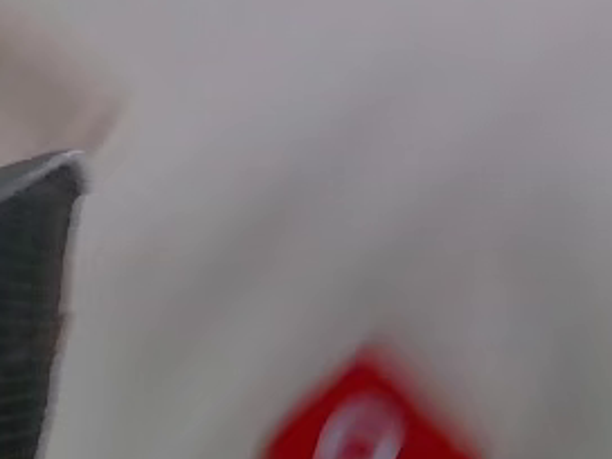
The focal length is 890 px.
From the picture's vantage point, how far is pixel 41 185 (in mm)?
90

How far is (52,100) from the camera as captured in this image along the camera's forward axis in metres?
0.216

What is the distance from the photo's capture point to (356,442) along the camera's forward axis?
160mm

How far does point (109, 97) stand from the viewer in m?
0.216

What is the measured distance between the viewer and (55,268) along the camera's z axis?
0.314 feet

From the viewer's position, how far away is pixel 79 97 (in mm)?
216
